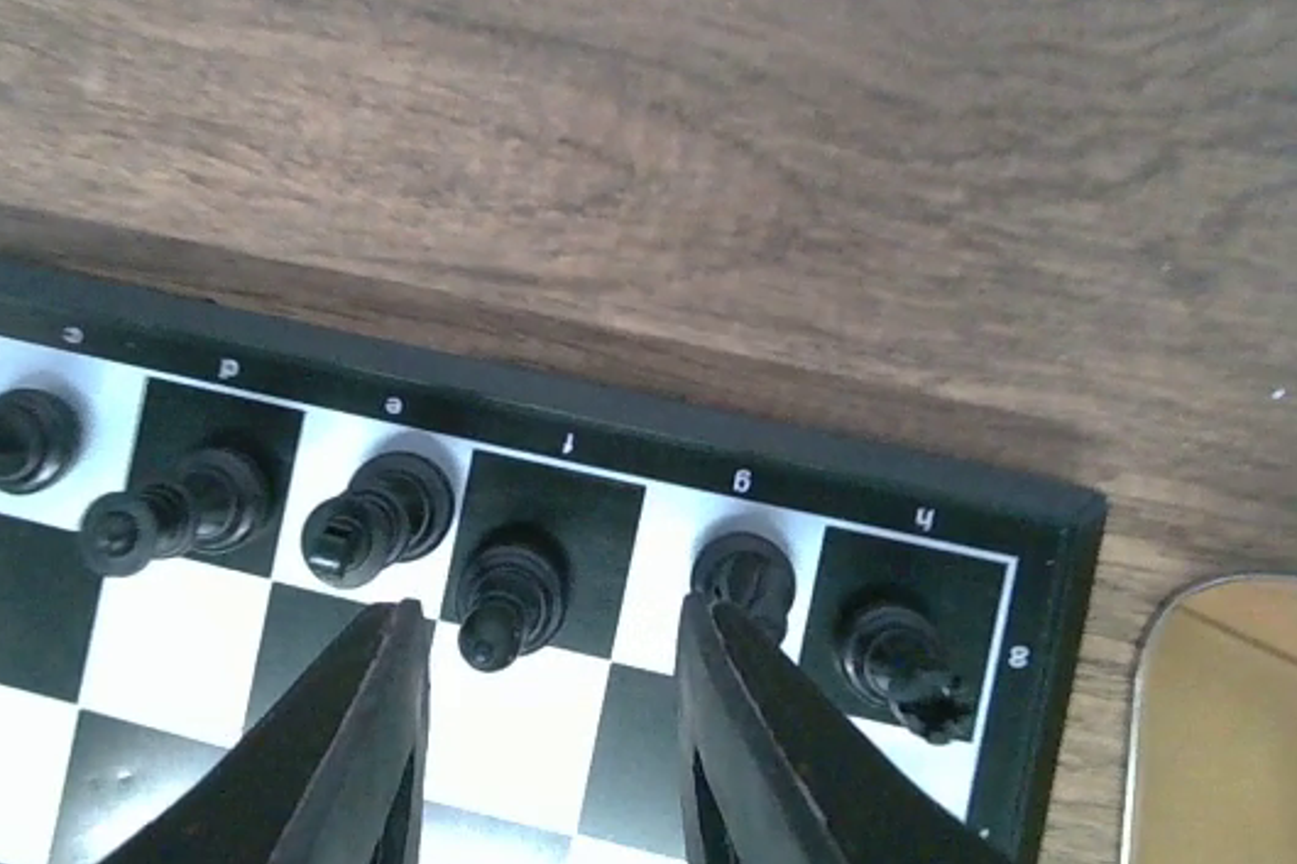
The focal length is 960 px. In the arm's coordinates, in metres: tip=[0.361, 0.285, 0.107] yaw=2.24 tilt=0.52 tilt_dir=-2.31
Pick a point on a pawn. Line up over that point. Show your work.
Pawn: pixel (515, 595)
Going straight down, the gripper lands at: (587, 541)
Error right in the picture ≈ -0.011 m
Error up in the picture ≈ -0.006 m
Picture right, in the arm's axes = (cos(yaw), sin(yaw)) = (cos(2.24), sin(2.24)) = (-0.620, 0.784)
Picture up, in the arm's axes = (-sin(yaw), cos(yaw)) = (-0.784, -0.620)
Move = error right · picture right + error up · picture up = -0.011 · (-0.620, 0.784) + (-0.006) · (-0.784, -0.620) = (0.012, -0.005) m
Goal = tip + move = (0.361, 0.285) + (0.012, -0.005) = (0.373, 0.280) m
Length of the move = √(0.012² + (-0.005)²) = 0.013 m
Lined up to begin with (within 0.02 m)? 0.013 < 0.02, so yes
